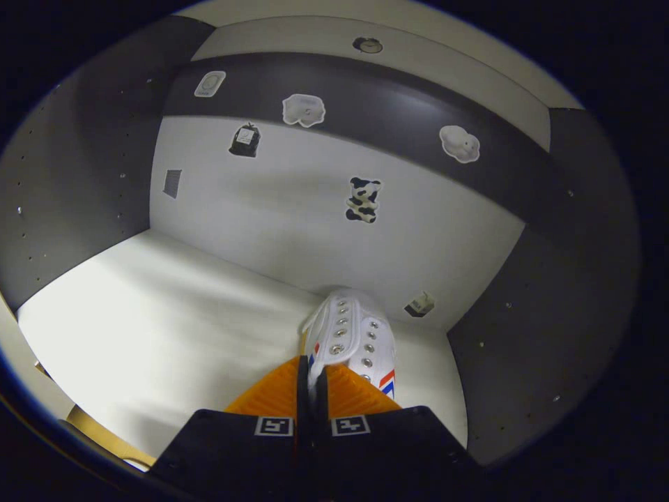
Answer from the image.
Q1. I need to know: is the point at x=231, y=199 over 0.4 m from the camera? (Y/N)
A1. N

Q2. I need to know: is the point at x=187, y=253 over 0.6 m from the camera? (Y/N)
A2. N

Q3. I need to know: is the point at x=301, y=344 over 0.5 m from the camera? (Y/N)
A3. N

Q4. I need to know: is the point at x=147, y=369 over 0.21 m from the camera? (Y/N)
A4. N

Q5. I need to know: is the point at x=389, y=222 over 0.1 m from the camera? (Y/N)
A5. Y

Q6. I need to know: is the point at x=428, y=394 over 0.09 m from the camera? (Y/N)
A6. Y

